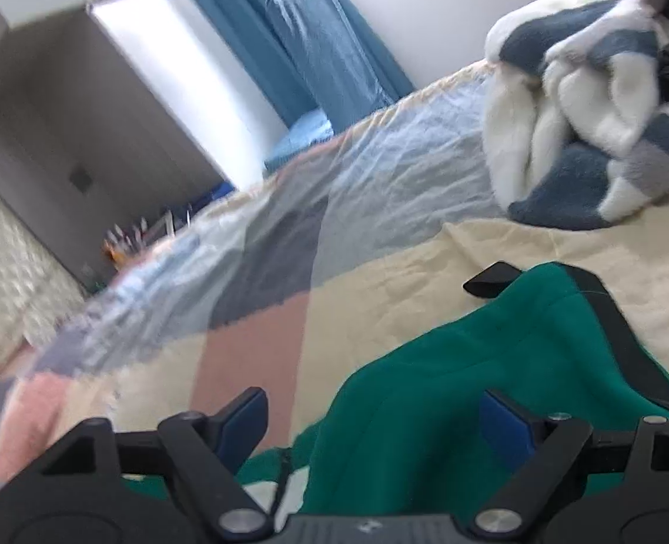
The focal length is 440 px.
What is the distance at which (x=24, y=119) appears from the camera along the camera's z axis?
3.948 feet

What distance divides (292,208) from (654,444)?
1.949 ft

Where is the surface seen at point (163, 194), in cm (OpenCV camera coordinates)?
(-62.3, -28.3, 148.5)

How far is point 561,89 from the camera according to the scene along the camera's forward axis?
0.998 ft

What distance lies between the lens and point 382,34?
1821 millimetres

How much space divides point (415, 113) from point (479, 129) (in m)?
0.162

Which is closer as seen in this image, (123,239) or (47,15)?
(47,15)

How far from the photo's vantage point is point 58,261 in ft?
3.910

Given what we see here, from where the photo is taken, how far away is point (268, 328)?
0.469m

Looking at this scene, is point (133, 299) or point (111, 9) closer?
point (133, 299)

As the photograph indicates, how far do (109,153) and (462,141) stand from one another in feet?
4.473

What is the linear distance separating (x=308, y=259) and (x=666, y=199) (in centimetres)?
38.3

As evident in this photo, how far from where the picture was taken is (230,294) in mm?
585

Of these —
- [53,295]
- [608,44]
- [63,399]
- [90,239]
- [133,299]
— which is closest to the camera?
[608,44]

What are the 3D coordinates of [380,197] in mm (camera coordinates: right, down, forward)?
(52, -88, 503)

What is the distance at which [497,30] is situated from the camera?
1.384ft

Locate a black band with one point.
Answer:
(629, 351)

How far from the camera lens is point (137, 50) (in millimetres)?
1215
